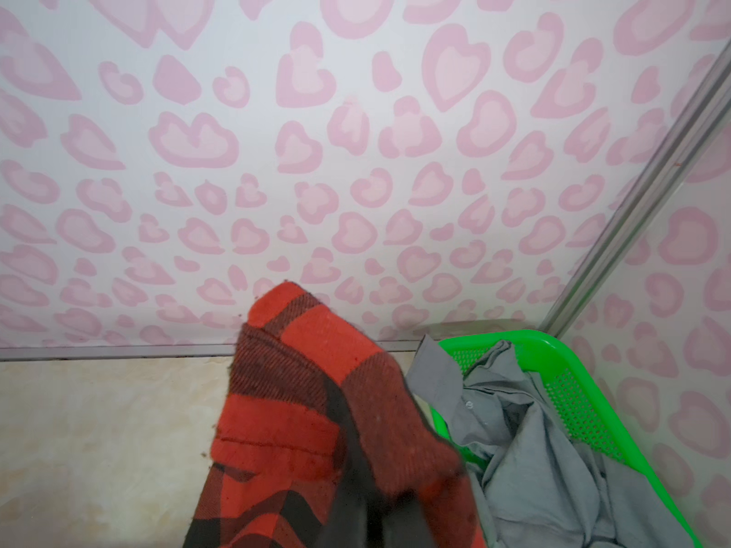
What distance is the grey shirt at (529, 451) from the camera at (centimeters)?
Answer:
41.9 cm
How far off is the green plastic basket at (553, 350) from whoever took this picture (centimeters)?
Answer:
51.5 cm
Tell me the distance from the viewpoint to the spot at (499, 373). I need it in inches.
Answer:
20.1 in
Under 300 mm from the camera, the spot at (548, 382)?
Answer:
no
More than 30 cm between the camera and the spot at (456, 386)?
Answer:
yes
